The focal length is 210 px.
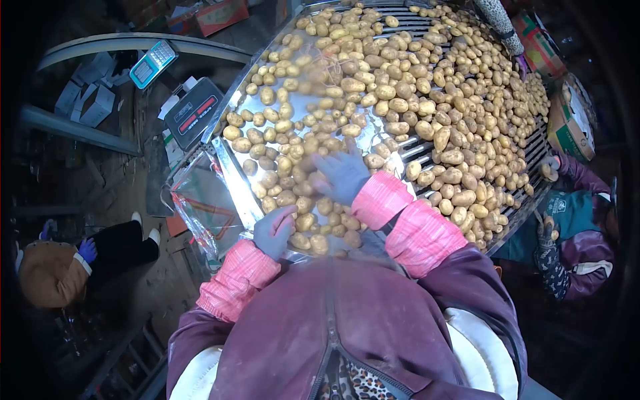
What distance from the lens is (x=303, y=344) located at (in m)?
0.147

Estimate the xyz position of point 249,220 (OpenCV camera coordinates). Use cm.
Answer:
(-17.6, 4.9, 47.9)

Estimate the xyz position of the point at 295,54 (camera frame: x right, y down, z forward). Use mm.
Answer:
(-76, -437, 496)

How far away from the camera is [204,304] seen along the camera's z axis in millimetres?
285

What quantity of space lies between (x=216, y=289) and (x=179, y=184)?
0.362 metres

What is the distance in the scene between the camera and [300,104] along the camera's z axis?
0.515 metres

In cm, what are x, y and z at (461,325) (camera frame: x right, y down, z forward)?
(14.2, 12.6, 14.1)

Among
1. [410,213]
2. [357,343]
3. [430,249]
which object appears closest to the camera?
[357,343]

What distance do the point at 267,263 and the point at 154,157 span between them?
1.442m

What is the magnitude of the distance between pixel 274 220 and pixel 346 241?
0.607 feet

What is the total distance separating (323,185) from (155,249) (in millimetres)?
1566

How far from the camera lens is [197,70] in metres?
1.172

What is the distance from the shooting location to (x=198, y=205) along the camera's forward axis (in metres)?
0.649

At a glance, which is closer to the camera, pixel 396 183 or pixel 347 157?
pixel 396 183

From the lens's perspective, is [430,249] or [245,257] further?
[245,257]

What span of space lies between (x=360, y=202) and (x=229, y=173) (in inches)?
12.45

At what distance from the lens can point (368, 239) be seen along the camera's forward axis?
474mm

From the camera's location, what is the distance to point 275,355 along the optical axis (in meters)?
0.140

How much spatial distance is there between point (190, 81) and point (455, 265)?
4.642 ft

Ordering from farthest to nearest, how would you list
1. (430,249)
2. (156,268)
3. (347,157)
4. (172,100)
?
(156,268) > (172,100) > (347,157) > (430,249)

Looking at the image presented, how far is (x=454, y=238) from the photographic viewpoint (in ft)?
0.909

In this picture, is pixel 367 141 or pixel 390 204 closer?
pixel 390 204

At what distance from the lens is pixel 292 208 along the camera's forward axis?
410 mm
